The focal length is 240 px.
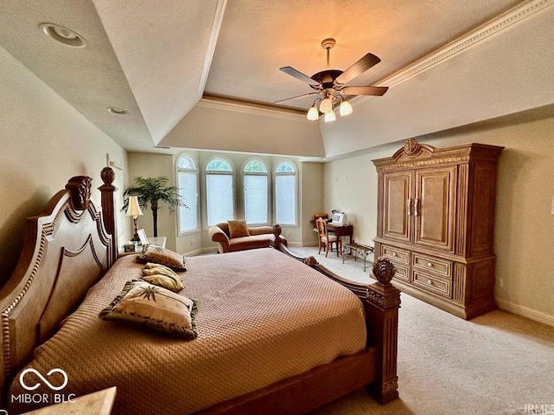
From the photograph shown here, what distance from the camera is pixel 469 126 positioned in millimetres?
2995

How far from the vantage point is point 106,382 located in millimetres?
1032

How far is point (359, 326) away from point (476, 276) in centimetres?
222

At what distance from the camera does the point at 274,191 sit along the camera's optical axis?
6.67 meters

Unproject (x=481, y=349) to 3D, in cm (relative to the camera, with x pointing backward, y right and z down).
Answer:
(-226, 195, 135)

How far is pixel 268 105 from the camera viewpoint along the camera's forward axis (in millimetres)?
4352

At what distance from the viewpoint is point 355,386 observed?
1614 mm

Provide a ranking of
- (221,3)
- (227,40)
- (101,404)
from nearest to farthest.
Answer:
(101,404) → (221,3) → (227,40)

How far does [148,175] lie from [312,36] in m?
4.10

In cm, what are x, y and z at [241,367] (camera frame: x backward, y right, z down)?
(-127, -19, 86)

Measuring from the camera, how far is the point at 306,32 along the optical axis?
2.36m

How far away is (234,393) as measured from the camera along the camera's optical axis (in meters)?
1.26

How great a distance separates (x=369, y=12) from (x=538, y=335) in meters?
3.61

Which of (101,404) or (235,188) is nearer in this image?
(101,404)

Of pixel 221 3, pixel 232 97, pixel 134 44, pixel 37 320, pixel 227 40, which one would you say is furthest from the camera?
pixel 232 97

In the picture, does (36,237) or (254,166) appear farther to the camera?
(254,166)

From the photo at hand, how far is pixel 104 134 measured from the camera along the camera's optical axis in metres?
3.17

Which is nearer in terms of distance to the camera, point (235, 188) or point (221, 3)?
point (221, 3)

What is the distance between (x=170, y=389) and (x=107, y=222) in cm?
215

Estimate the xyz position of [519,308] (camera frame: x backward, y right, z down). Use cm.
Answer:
(-285, 292, 121)

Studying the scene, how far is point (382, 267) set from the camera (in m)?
1.65

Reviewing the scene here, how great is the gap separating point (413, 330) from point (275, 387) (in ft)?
6.45

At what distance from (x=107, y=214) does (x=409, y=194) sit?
3911 mm
